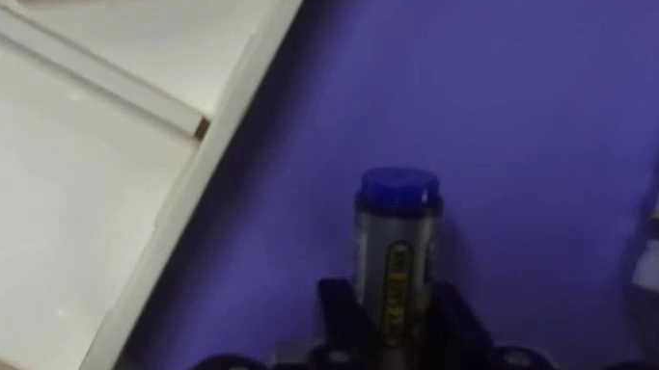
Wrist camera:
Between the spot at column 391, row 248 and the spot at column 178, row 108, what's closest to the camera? spot at column 391, row 248
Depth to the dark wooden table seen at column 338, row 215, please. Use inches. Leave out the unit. Dark wooden table not visible.
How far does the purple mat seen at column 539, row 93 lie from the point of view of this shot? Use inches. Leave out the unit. 8.4
